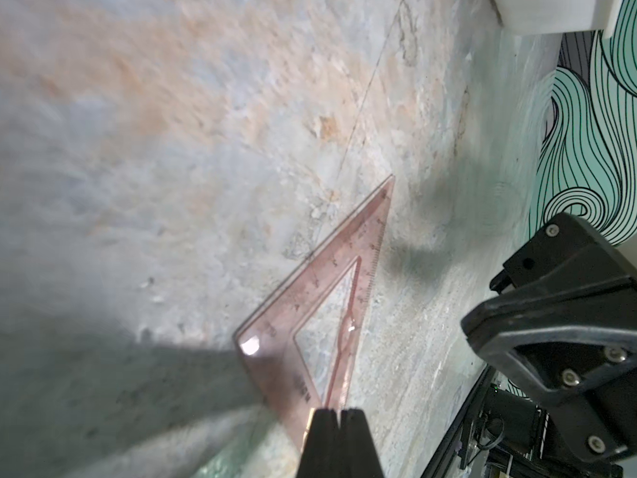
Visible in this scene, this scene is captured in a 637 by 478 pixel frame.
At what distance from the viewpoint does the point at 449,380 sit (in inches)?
10.99

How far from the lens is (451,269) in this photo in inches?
8.86

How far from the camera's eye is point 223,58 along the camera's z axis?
67 mm

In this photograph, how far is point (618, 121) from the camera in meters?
0.57

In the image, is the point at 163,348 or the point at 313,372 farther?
the point at 313,372

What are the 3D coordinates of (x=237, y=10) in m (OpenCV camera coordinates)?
(-0.016, -0.044, 0.067)

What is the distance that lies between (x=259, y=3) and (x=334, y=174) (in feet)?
0.15

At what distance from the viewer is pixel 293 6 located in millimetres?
78

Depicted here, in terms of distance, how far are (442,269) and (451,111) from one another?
9.3 centimetres

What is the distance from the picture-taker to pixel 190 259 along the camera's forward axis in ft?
0.22

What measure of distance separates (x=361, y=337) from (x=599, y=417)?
0.12 meters

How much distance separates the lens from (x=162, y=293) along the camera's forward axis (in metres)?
0.06

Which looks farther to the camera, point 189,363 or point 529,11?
point 529,11

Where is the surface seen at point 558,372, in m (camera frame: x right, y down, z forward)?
(0.117, 0.061, 0.147)

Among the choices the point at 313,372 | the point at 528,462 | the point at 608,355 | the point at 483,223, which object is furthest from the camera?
the point at 528,462

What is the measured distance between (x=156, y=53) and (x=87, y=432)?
62 mm

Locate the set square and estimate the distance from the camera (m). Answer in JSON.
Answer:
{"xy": [332, 259], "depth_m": 0.107}

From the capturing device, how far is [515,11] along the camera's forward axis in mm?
194
